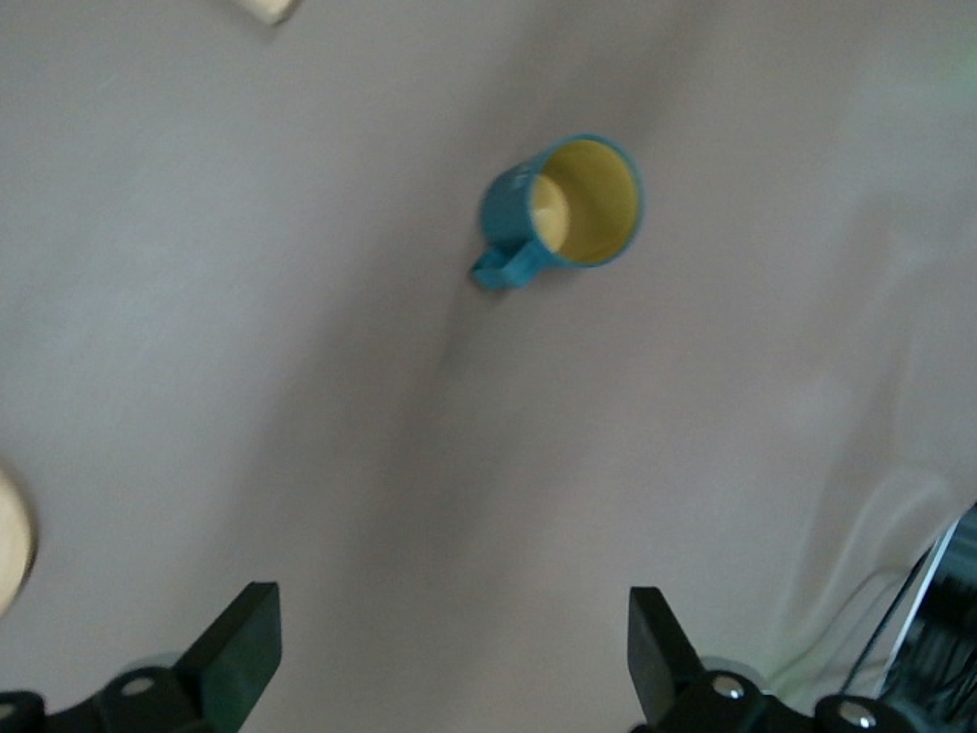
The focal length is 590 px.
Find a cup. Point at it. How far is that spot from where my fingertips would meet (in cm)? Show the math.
Where the fingertips would meet: pixel (456, 596), depth ≈ 16.4 cm
Cup: pixel (565, 209), depth ≈ 45.1 cm
Forward = object depth - fingertip depth = 45.1 - 16.4 = 28.7 cm
Right of the fingertips ≈ 6.5 cm
Down from the fingertips ≈ -18.6 cm
Straight-line distance = sqrt(forward^2 + right^2 + down^2) = sqrt(28.7^2 + 6.5^2 + (-18.6)^2) = 34.8 cm
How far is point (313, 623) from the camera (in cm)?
43.3
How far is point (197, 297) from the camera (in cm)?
37.8
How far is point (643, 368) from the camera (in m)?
0.516
